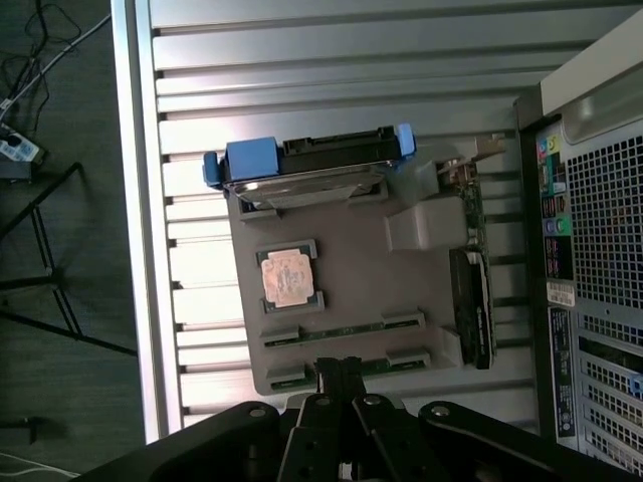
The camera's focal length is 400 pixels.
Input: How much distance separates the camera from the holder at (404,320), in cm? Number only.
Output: 34.6
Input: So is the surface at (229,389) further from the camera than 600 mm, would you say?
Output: no
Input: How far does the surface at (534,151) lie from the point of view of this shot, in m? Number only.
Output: 0.354
